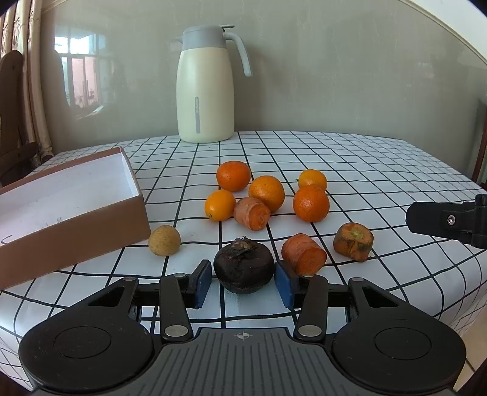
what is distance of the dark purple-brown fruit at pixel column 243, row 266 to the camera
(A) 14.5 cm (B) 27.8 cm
(A)
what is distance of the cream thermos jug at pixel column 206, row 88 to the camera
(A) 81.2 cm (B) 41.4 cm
(B)
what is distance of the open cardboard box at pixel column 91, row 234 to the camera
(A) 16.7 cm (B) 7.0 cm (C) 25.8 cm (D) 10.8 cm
(A)
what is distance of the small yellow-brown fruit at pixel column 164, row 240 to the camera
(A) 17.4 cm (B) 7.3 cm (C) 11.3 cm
(A)
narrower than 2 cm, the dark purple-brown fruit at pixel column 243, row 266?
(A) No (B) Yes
(A)
